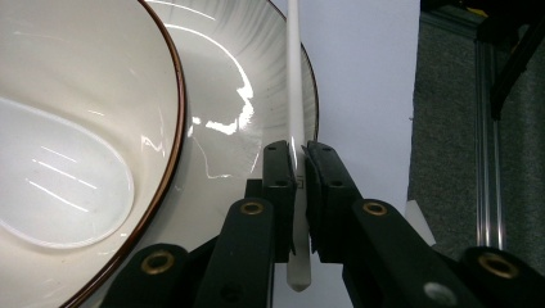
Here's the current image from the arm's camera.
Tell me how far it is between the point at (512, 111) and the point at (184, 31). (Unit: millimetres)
1271

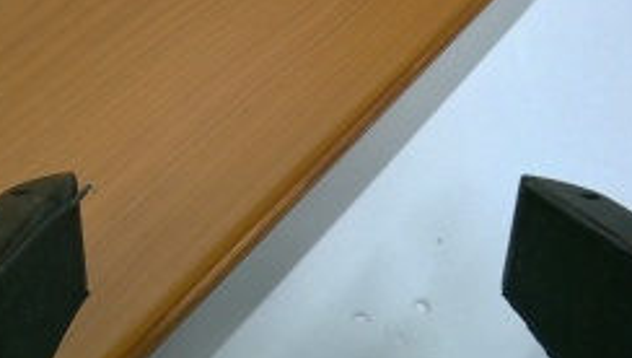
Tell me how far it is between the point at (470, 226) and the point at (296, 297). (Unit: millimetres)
50

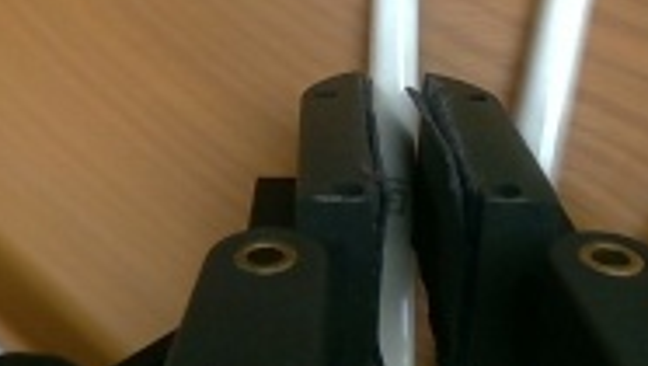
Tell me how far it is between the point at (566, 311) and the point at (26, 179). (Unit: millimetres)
77

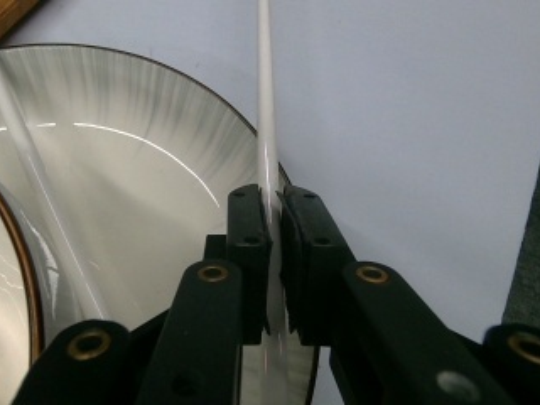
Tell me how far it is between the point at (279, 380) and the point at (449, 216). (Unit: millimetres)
106

